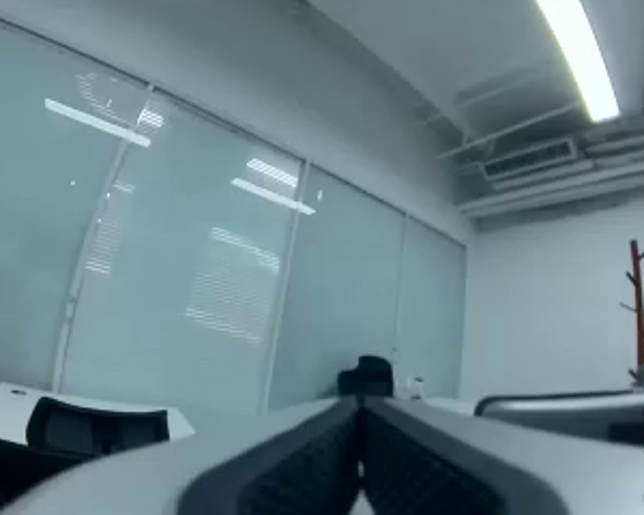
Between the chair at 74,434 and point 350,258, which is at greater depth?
point 350,258

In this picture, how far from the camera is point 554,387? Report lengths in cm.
275.9 centimetres

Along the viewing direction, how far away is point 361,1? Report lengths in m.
2.090 metres

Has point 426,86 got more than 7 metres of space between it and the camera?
no

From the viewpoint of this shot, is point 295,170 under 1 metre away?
no

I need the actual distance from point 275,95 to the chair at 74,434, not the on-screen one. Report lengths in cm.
241.3 centimetres

